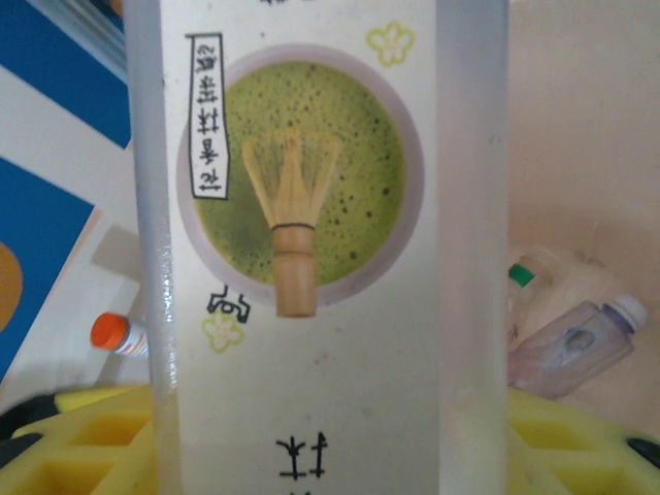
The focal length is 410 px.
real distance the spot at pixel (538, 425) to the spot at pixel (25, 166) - 28 inches
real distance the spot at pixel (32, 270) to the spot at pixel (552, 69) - 27 inches
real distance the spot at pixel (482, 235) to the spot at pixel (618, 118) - 8 inches
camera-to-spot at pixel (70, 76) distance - 24 inches
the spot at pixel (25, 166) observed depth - 23 inches
